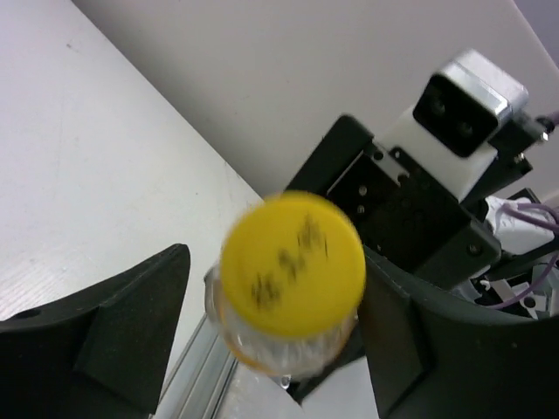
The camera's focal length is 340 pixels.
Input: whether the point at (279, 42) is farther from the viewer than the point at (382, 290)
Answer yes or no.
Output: yes
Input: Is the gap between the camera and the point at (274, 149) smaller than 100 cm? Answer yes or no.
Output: yes
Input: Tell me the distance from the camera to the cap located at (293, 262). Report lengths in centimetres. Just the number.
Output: 9.7
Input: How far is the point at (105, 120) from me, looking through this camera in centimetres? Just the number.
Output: 53.3
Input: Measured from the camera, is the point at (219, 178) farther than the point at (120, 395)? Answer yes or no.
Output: yes
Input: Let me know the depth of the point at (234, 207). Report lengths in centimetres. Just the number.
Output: 66.5
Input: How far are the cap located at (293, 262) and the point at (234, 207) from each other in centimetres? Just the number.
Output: 57.6
